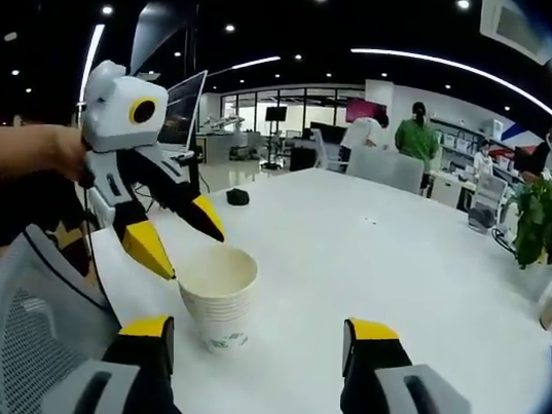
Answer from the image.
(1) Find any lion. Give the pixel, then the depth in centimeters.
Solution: I don't see any lion in this image.
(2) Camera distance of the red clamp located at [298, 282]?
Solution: I can't tell, because I don't see any red clamp.
